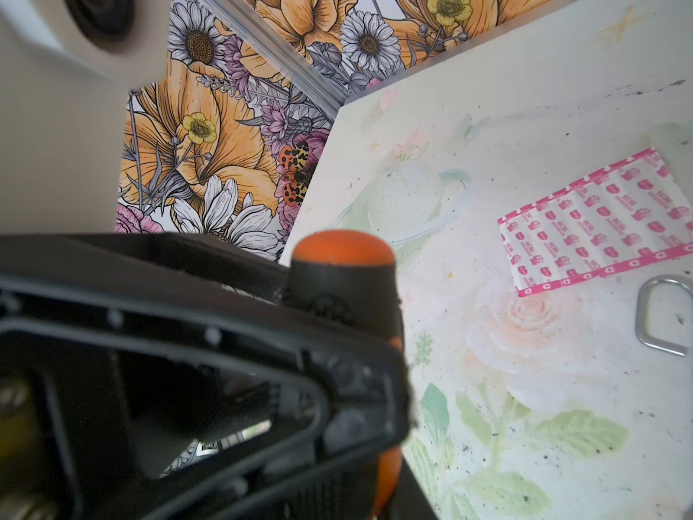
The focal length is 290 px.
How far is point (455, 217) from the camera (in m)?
0.35
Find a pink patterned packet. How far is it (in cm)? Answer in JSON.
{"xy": [614, 224], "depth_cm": 23.1}
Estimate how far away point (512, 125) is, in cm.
33.0
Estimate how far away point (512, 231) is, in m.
0.29
